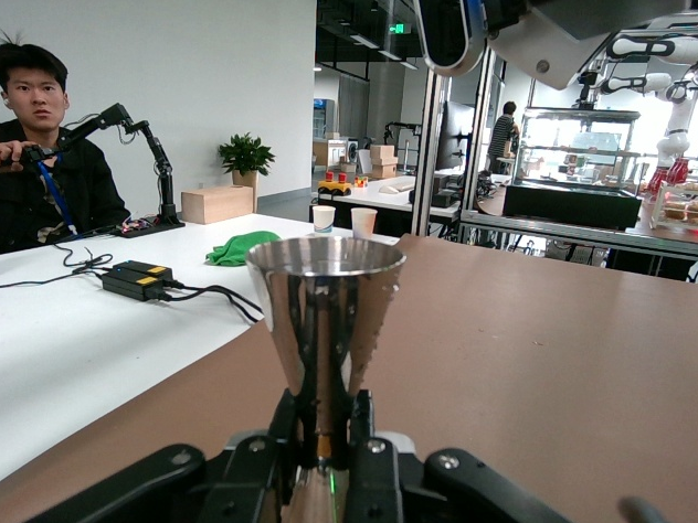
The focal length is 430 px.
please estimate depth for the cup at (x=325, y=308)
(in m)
0.113 meters

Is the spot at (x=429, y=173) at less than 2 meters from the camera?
yes

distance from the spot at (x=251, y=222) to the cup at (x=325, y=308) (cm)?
130.9 centimeters

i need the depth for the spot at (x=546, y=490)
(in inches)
14.9 inches

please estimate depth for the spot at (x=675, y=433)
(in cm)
46.6 centimeters

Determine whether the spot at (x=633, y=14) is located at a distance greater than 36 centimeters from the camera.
no

